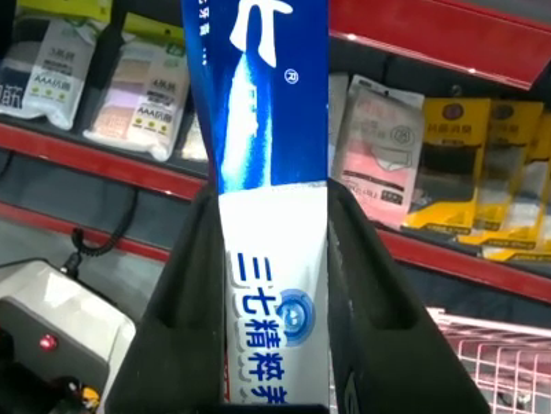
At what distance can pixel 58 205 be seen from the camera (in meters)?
1.031

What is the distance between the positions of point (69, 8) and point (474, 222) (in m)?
0.706

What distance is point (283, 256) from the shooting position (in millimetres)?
101

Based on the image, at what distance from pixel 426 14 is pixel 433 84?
518 mm

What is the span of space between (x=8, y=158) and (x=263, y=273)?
1139 mm

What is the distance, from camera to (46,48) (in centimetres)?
66.1

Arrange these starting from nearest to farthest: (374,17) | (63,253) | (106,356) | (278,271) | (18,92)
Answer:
(278,271) → (374,17) → (18,92) → (106,356) → (63,253)

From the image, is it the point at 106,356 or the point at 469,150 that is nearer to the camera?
the point at 469,150

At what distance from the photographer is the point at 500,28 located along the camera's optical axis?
30.0cm

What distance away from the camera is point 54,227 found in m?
1.056

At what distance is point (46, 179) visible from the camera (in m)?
1.040

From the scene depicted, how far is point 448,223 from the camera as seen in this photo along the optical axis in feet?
2.132

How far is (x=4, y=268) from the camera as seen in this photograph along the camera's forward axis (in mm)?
875

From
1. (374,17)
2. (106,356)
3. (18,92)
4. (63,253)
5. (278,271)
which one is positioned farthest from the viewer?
(63,253)

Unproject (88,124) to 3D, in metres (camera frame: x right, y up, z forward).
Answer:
(-0.292, 0.129, 0.666)

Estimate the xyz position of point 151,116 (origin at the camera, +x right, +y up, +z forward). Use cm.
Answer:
(-18.9, 13.8, 65.9)

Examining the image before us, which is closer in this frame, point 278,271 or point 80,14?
point 278,271

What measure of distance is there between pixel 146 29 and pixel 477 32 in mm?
584

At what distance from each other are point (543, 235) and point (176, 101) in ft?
1.861

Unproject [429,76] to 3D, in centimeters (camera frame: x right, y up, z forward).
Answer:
(25.5, 22.0, 77.3)

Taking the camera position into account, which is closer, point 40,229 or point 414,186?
point 414,186

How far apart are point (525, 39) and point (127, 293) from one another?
3.247ft

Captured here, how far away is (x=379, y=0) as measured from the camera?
0.950 feet
